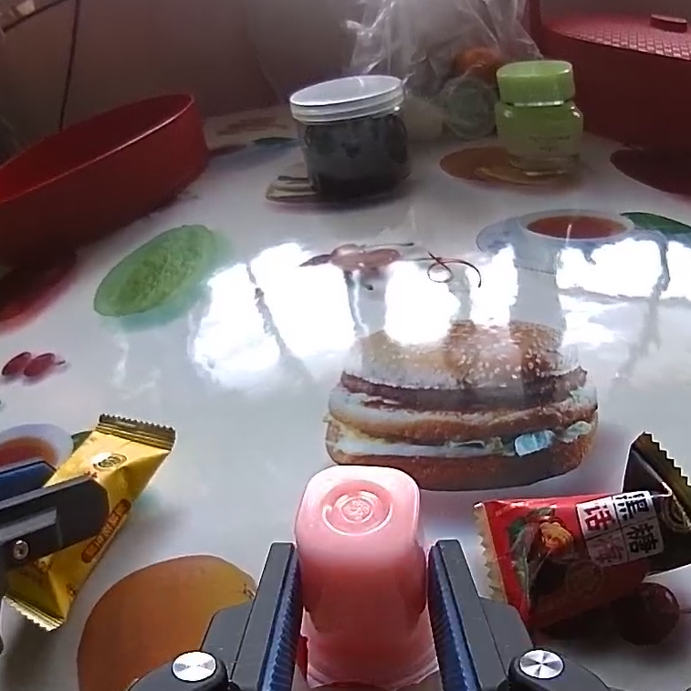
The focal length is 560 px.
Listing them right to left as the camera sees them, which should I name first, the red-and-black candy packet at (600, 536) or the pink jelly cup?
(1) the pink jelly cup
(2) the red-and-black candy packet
2
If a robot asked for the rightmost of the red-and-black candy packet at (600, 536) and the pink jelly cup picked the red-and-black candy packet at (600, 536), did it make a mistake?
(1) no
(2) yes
1
